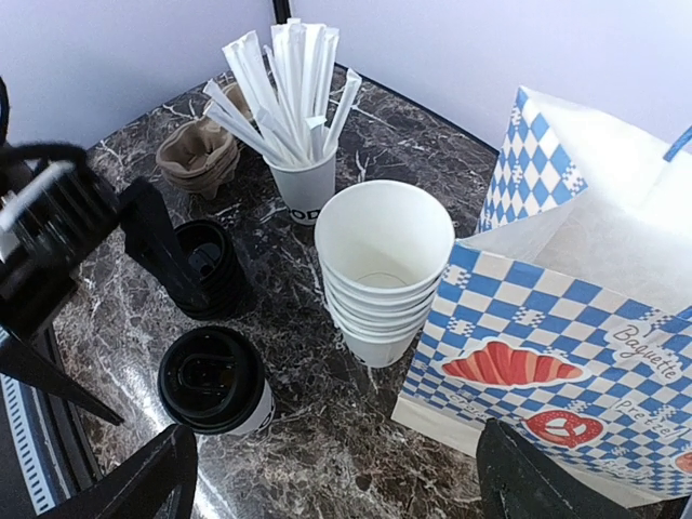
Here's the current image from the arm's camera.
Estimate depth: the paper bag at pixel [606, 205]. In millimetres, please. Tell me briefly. Looks like 190 millimetres.
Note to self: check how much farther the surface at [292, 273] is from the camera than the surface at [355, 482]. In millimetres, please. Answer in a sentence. It's 138 millimetres deeper.
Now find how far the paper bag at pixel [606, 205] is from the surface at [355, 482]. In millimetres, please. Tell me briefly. Around 312 millimetres.
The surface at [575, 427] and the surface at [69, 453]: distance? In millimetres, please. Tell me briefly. Estimated: 501 millimetres.
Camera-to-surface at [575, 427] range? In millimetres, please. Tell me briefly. 173 millimetres.
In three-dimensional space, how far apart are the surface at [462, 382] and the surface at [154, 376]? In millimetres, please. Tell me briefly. 343 millimetres or so.
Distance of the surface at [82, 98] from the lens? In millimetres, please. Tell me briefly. Maybe 621 millimetres.
